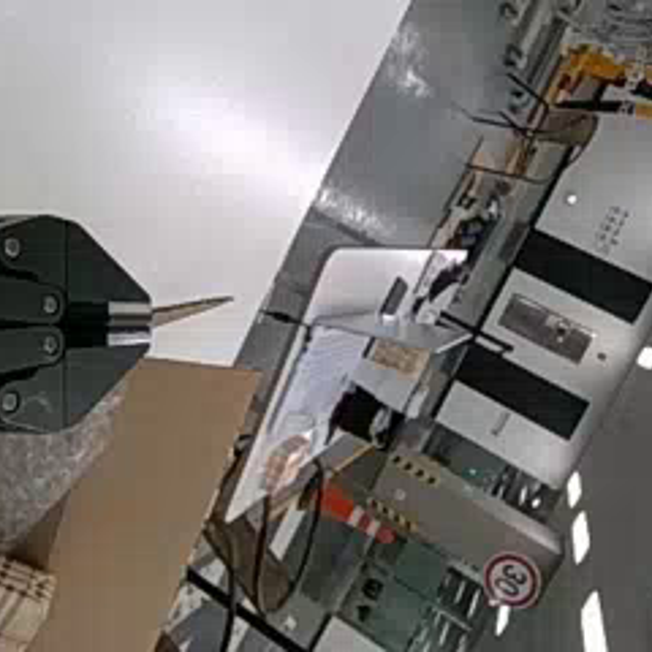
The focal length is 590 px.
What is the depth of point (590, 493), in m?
8.268
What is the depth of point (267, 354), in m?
2.771
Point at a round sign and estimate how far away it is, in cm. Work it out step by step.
Position in the image: (512, 577)
Edge pixels: (484, 581), (539, 581)
Size in the image = 539 - 484 = 55 px
Real size ≈ 43.2 cm
Depth = focal length · real size / size in the image = 590 · 43.2 / 55 = 463.4 cm
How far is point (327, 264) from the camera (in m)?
1.028
